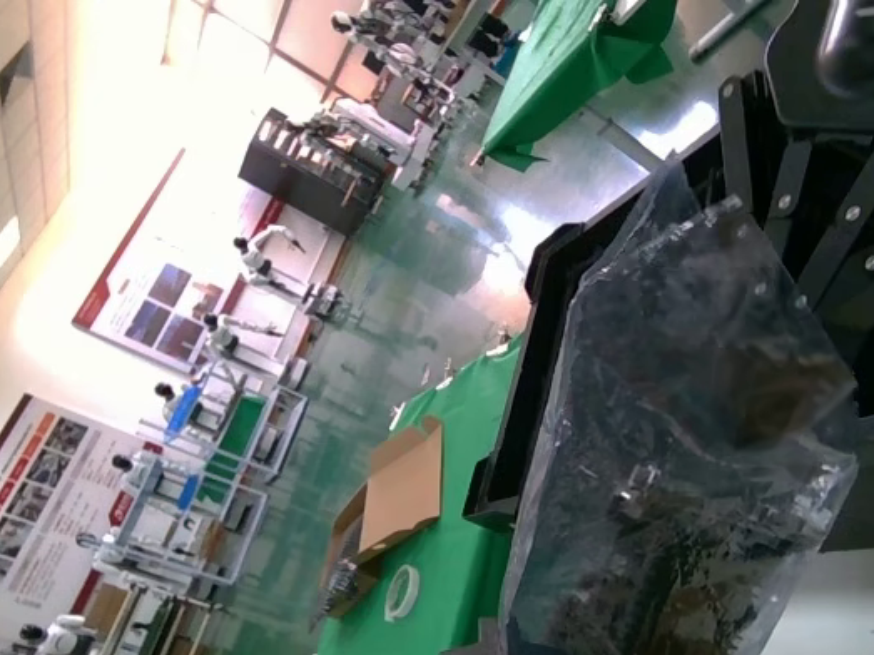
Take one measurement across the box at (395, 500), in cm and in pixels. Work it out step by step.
Actual span ≈ 44.1 cm
Opposite edges: (332, 616), (440, 421)
Span in pixels = √((440 - 332)² + (616 - 421)²) = 223 px
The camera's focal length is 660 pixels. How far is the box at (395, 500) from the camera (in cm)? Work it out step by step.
Distance = focal length · actual span / span in pixels = 660 · 44.1 / 223 = 130.5 cm
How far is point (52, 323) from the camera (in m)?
7.043
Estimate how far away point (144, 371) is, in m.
7.362
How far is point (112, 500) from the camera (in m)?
6.999
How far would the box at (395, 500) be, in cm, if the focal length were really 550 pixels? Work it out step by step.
Distance = focal length · actual span / span in pixels = 550 · 44.1 / 223 = 108.8 cm
